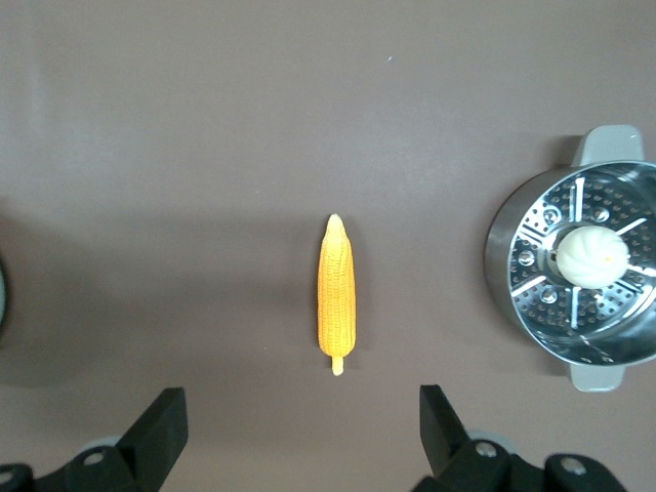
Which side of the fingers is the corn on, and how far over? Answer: Maybe 2.3cm right.
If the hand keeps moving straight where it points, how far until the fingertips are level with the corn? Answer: About 31.7cm along the axis.
